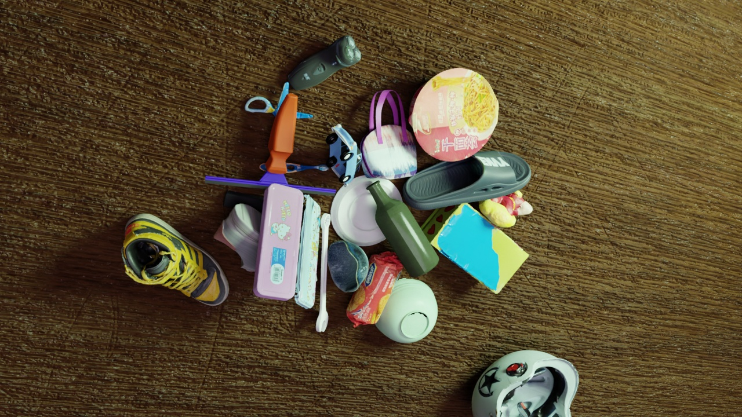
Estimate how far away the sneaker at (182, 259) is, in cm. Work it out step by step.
Edges: (121, 250), (228, 284)
True size parallel to the image plane ≈ 20.7 cm
Size in the image = √((228 − 121)² + (284 − 250)²) = 112 px
Focal length ≈ 530 px
Distance from the camera = focal length × true size ÷ size in the image = 530 × 20.7 ÷ 112 = 98.0 cm
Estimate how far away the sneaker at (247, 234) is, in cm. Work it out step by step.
Edges: (241, 267), (316, 203)
True size parallel to the image plane ≈ 19.2 cm
Size in the image = √((316 − 241)² + (267 − 203)²) = 99 px
Distance from the camera = focal length × true size ÷ size in the image = 530 × 19.2 ÷ 99 = 102.8 cm
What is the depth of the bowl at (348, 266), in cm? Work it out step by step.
Edges: (347, 241), (347, 292)
True size parallel to the image plane ≈ 10.6 cm
Size in the image = 292 − 241 = 51 px
Distance from the camera = focal length × true size ÷ size in the image = 530 × 10.6 ÷ 51 = 110.2 cm
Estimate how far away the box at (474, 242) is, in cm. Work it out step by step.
Edges: (433, 211), (512, 276)
True size parallel to the image plane ≈ 22.4 cm
Size in the image = √((512 − 433)² + (276 − 211)²) = 102 px
Distance from the camera = focal length × true size ÷ size in the image = 530 × 22.4 ÷ 102 = 116.4 cm
